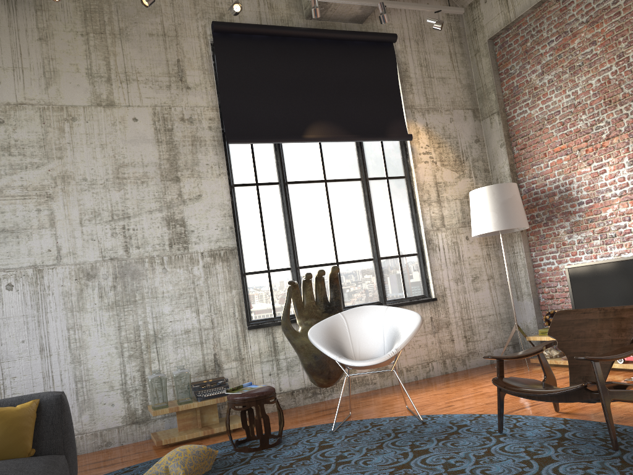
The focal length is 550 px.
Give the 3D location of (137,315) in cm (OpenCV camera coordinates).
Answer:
(-185, 62, 567)

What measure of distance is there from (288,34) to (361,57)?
1.02 metres

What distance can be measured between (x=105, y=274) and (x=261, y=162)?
2196 millimetres

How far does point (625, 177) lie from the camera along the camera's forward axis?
19.5ft

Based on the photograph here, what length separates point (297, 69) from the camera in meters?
6.73

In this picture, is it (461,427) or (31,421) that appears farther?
(461,427)

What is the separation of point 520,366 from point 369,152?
328 cm

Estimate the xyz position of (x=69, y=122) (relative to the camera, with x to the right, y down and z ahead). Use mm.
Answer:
(-2558, -1377, 5675)

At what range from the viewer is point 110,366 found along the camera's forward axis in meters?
5.51

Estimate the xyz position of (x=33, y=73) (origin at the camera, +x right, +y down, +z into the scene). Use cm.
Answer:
(-290, -186, 560)

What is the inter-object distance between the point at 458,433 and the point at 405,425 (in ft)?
1.92

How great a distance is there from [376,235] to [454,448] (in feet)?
11.7

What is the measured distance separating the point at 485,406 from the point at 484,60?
194 inches

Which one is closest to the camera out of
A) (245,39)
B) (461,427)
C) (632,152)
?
(461,427)

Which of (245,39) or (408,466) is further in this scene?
(245,39)

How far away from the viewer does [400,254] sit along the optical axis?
7092mm

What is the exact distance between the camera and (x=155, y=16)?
243 inches

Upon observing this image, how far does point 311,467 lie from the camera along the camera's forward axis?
3805 millimetres

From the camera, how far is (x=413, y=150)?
725 cm

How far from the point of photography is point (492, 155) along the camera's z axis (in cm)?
763

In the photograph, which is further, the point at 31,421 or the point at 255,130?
the point at 255,130

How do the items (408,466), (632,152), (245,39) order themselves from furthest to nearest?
1. (245,39)
2. (632,152)
3. (408,466)

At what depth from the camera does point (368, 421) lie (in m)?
4.96
